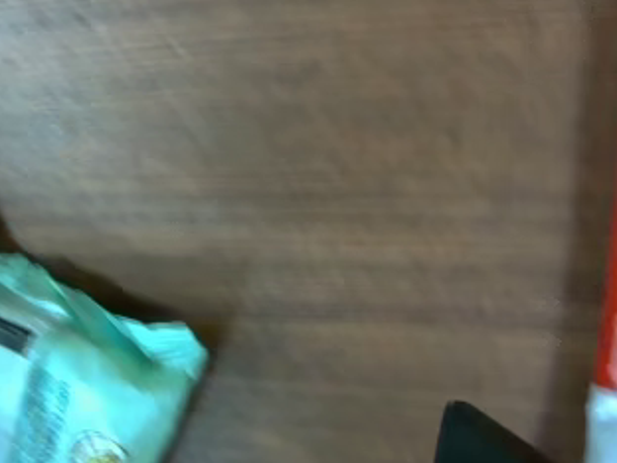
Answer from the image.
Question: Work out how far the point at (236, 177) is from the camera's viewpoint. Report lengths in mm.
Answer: The camera is 134 millimetres from the point at (236, 177).

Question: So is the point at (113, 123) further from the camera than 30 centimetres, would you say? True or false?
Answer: false

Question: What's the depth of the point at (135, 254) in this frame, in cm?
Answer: Approximately 14.0 centimetres.

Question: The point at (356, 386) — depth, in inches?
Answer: I'd say 5.4 inches.

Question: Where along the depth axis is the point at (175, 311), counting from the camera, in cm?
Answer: That's 14.1 centimetres.

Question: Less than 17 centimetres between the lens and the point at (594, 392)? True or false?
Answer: true

